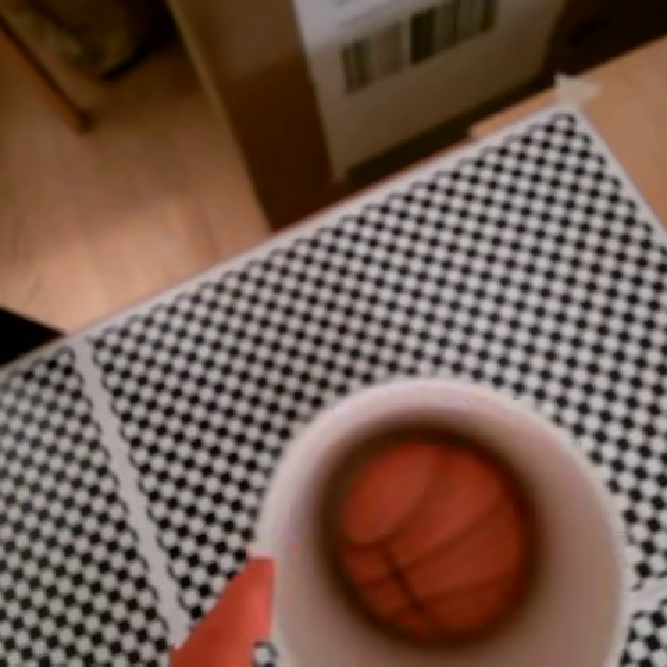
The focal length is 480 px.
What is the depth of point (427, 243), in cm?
23.4
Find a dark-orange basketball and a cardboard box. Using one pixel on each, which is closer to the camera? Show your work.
Dark-orange basketball: at (434, 535), depth: about 16.6 cm
Cardboard box: at (418, 54), depth: about 34.9 cm
Comparison: 16.6 < 34.9
Closer: dark-orange basketball
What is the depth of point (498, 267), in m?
0.23
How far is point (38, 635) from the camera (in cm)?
21.1
